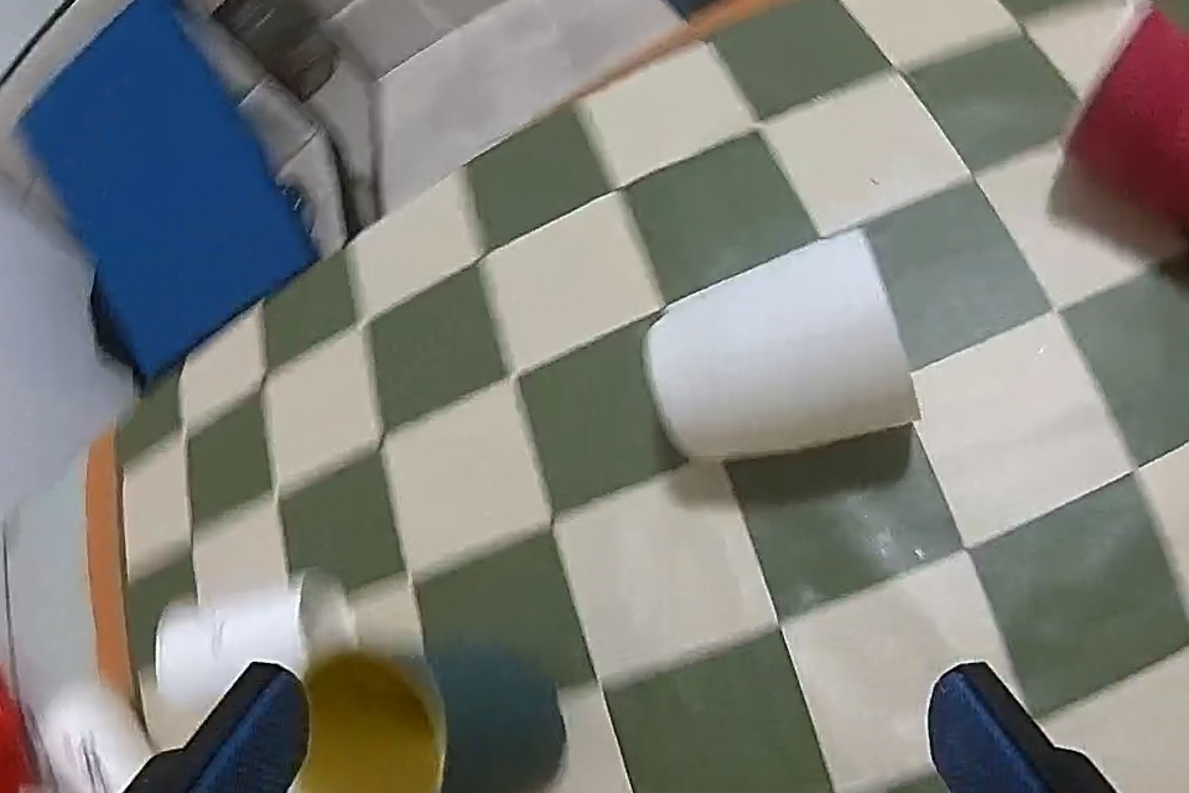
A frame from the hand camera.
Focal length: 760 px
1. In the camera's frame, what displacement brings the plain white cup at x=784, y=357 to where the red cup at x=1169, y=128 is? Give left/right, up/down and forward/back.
6 inches right; 4 inches up; 2 inches back
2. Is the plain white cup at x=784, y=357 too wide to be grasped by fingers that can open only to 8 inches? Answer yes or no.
no
